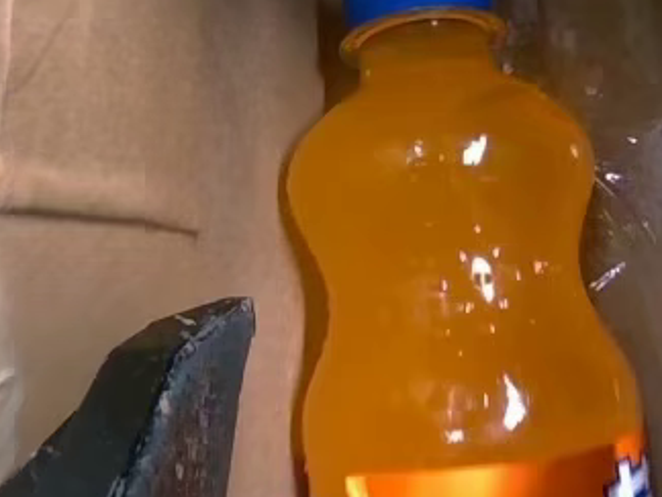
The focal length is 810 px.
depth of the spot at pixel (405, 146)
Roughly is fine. Approx. 14 cm.
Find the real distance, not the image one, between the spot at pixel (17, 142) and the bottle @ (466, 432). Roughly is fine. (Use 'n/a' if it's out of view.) Approx. 8 cm.
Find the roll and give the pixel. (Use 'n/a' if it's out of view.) n/a
